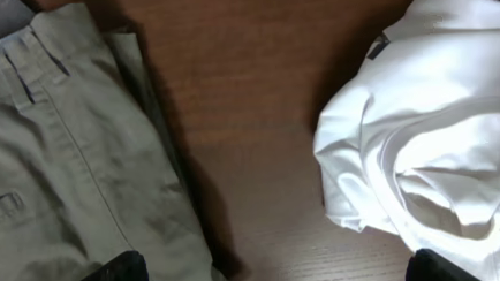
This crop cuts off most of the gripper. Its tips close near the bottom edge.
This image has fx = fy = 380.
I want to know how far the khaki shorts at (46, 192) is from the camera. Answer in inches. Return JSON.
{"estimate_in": 10.6}

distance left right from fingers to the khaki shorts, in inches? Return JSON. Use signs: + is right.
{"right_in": -6.6}

